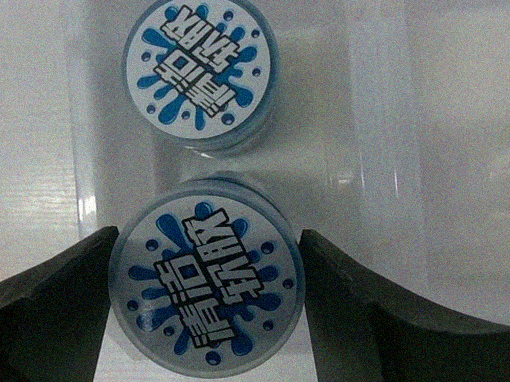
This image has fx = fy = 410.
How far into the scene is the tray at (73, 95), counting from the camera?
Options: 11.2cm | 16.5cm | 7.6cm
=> 16.5cm
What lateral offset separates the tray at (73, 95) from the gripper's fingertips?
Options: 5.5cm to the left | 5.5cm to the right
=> 5.5cm to the left
